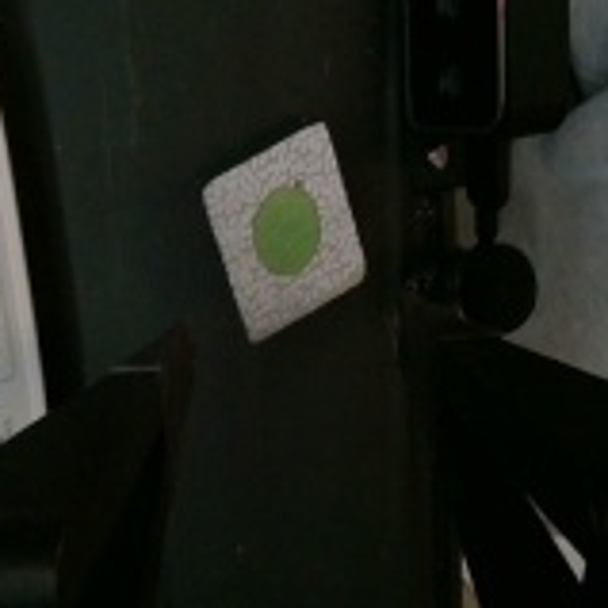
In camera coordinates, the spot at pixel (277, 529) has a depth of 0.24 m.
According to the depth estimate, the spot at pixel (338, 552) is 0.25 m from the camera.
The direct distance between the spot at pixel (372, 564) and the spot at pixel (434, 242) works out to 0.10 m.
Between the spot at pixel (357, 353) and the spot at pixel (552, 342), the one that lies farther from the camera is the spot at pixel (552, 342).
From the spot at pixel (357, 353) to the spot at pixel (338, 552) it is 0.06 m.
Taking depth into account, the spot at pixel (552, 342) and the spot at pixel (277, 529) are 0.26 m apart.
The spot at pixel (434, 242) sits 0.23 m from the camera.
